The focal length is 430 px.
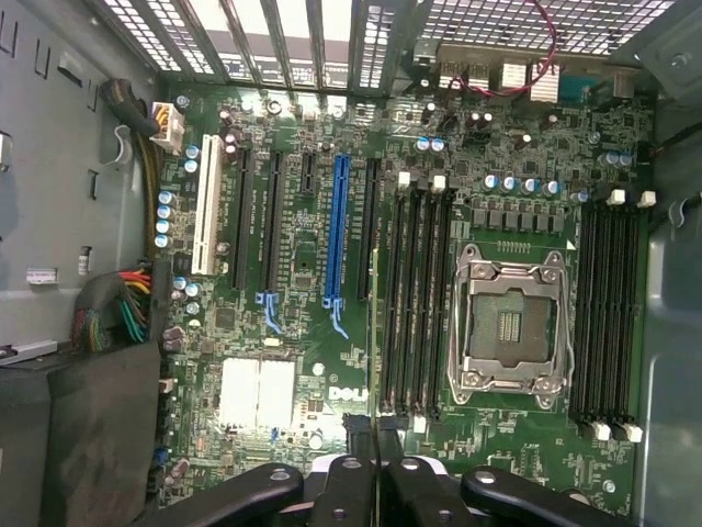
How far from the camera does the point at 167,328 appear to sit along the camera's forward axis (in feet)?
0.891

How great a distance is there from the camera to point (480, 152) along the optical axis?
283mm

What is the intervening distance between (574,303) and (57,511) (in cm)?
29.5

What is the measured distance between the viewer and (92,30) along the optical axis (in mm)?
204

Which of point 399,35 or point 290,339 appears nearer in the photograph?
point 399,35

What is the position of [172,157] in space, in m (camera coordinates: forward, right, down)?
(0.276, -0.114, -0.071)

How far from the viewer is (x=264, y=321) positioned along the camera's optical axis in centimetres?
27.7

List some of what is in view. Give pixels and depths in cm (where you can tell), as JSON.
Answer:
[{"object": "metal CPU socket", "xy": [512, 325], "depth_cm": 27.9}, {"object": "ram", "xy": [375, 331]}]

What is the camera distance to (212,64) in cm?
25.3

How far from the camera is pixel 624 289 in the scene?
0.918 ft

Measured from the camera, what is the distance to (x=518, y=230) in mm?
282

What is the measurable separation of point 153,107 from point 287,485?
0.776 feet

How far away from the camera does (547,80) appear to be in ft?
0.841

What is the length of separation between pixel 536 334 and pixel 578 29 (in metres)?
0.177

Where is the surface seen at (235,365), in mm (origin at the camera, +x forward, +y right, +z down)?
(268, -71, 60)

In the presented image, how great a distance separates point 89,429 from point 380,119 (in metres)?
0.234
